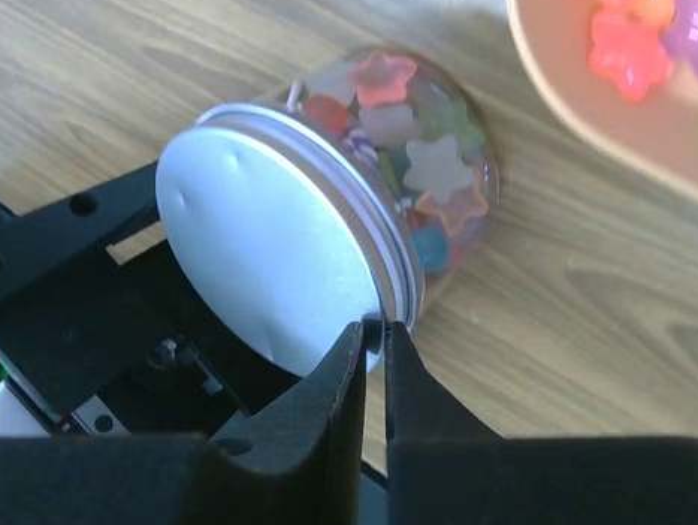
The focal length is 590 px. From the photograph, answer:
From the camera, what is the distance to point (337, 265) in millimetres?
144

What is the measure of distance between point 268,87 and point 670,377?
0.17m

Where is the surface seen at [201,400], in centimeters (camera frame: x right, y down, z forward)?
(-5.7, 5.3, 23.4)

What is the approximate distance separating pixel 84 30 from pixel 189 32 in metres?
0.07

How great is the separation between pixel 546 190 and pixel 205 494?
0.509 ft

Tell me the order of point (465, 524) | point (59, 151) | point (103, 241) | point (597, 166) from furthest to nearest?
point (59, 151)
point (103, 241)
point (597, 166)
point (465, 524)

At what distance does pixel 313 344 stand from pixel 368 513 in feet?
0.76

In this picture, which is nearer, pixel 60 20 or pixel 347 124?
pixel 347 124

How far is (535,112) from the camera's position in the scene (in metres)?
0.16

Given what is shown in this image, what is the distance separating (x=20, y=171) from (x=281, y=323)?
28.4cm

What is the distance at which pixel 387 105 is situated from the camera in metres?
0.16

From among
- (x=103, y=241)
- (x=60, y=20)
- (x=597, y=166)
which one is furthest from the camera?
(x=60, y=20)

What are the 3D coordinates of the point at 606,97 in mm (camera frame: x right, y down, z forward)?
(56, -36, 122)

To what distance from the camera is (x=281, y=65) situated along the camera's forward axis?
0.21 m

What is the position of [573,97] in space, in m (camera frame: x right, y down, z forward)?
(0.046, -0.034, 0.116)

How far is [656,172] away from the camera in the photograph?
0.11 metres

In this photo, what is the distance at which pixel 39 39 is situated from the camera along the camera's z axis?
0.29 m

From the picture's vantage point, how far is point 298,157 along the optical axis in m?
0.14

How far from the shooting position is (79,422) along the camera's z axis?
0.20m

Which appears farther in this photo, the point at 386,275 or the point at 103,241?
the point at 103,241

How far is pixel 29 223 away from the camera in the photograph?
0.19 m

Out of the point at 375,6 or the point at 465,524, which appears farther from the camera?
the point at 375,6

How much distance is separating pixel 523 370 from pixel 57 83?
10.14 inches
